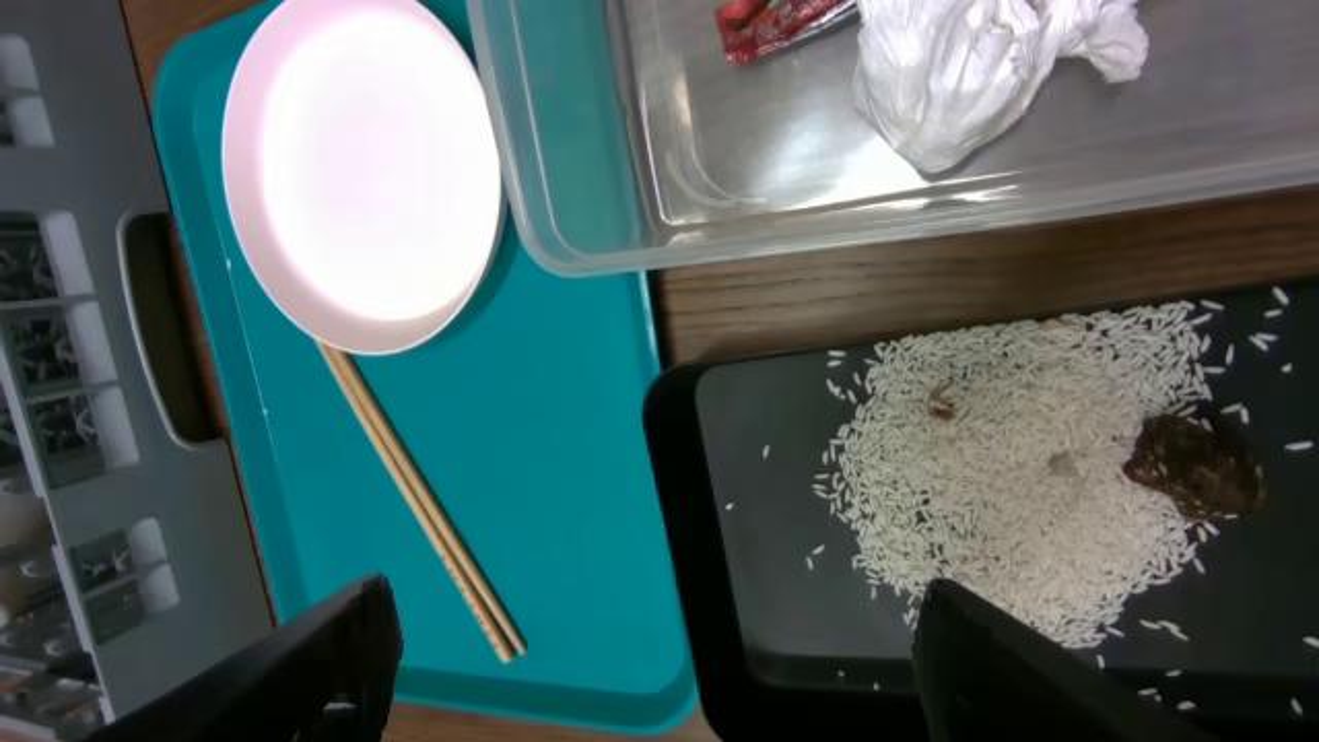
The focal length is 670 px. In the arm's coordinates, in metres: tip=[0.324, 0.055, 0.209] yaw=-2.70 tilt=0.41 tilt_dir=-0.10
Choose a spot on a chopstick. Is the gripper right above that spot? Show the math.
Chopstick: at (483, 600)
Going straight down, the gripper lands at: (828, 349)
Offset right in the picture ≈ -0.187 m
Offset up in the picture ≈ -0.163 m
Picture right, in the arm's axes = (cos(yaw), sin(yaw)) = (cos(-2.70), sin(-2.70)) = (-0.904, -0.427)
Picture up, in the arm's axes = (-sin(yaw), cos(yaw)) = (0.427, -0.904)
Move = offset right * picture right + offset up * picture up = -0.187 * (-0.904, -0.427) + (-0.163) * (0.427, -0.904) = (0.099, 0.227) m
Goal = tip + move = (0.324, 0.055) + (0.099, 0.227) = (0.423, 0.282) m
Length of the move = sqrt(0.099^2 + 0.227^2) = 0.248 m
Lined up (within 0.02 m)? 0.248 >= 0.02, so no
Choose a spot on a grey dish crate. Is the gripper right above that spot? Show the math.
Grey dish crate: at (130, 574)
Going straight down, the gripper lands at: (828, 349)
Offset right in the picture ≈ -0.394 m
Offset up in the picture ≈ -0.155 m
Picture right, in the arm's axes = (cos(yaw), sin(yaw)) = (cos(-2.70), sin(-2.70)) = (-0.904, -0.427)
Picture up, in the arm's axes = (-sin(yaw), cos(yaw)) = (0.427, -0.904)
Move = offset right * picture right + offset up * picture up = -0.394 * (-0.904, -0.427) + (-0.155) * (0.427, -0.904) = (0.290, 0.308) m
Goal = tip + move = (0.324, 0.055) + (0.290, 0.308) = (0.614, 0.363) m
Length of the move = sqrt(0.290^2 + 0.308^2) = 0.423 m
Lined up (within 0.02 m)? 0.423 >= 0.02, so no
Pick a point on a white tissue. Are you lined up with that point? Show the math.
White tissue: at (959, 54)
Going straight down, the gripper lands at: (828, 349)
Offset right in the picture ≈ 0.040 m
Offset up in the picture ≈ 0.105 m
Picture right, in the arm's axes = (cos(yaw), sin(yaw)) = (cos(-2.70), sin(-2.70)) = (-0.904, -0.427)
Picture up, in the arm's axes = (-sin(yaw), cos(yaw)) = (0.427, -0.904)
Move = offset right * picture right + offset up * picture up = 0.040 * (-0.904, -0.427) + 0.105 * (0.427, -0.904) = (0.009, -0.112) m
Goal = tip + move = (0.324, 0.055) + (0.009, -0.112) = (0.333, -0.057) m
Length of the move = sqrt(0.009^2 + (-0.112)^2) = 0.112 m
Lined up (within 0.02 m)? 0.112 >= 0.02, so no
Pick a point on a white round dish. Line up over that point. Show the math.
White round dish: at (363, 188)
Going straight down, the gripper lands at: (828, 349)
Offset right in the picture ≈ -0.253 m
Offset up in the picture ≈ 0.070 m
Picture right, in the arm's axes = (cos(yaw), sin(yaw)) = (cos(-2.70), sin(-2.70)) = (-0.904, -0.427)
Picture up, in the arm's axes = (-sin(yaw), cos(yaw)) = (0.427, -0.904)
Move = offset right * picture right + offset up * picture up = -0.253 * (-0.904, -0.427) + 0.070 * (0.427, -0.904) = (0.259, 0.045) m
Goal = tip + move = (0.324, 0.055) + (0.259, 0.045) = (0.583, 0.100) m
Length of the move = sqrt(0.259^2 + 0.045^2) = 0.263 m
Lined up before moving (within 0.02 m)? 0.263 >= 0.02, so no
